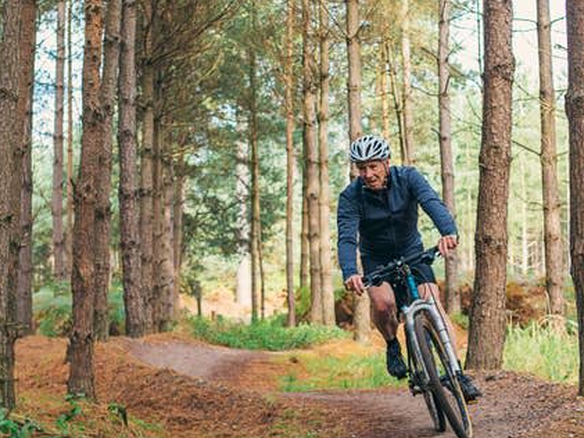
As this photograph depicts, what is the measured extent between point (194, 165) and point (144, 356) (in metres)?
15.3

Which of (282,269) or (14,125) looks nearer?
(14,125)

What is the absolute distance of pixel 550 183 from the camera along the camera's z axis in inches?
616

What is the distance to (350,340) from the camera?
18.8m

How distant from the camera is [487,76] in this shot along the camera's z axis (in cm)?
957

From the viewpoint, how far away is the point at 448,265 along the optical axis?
2034 centimetres

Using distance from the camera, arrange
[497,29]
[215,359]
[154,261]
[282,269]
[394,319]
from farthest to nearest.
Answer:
[282,269] > [154,261] > [215,359] > [497,29] > [394,319]

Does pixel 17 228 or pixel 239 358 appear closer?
pixel 17 228

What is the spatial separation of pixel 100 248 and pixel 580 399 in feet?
28.7

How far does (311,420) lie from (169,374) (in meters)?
3.25

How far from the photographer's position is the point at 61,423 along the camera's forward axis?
845 centimetres

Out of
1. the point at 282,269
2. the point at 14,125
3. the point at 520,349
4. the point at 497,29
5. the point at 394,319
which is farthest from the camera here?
the point at 282,269

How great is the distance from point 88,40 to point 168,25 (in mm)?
10504

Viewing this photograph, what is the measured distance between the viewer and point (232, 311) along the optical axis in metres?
49.4

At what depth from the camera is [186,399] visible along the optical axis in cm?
1121

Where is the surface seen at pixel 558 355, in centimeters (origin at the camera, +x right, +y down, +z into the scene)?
(348, 178, 1093)

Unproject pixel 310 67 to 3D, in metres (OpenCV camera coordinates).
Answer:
(0.48, -4.10, 22.23)

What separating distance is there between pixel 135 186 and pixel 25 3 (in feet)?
27.0

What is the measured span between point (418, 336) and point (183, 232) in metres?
27.4

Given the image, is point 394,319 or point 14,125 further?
point 14,125

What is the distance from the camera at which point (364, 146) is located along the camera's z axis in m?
6.55

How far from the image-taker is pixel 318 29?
21.2 metres

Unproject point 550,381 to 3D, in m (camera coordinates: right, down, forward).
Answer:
(2.69, 1.70, 8.74)
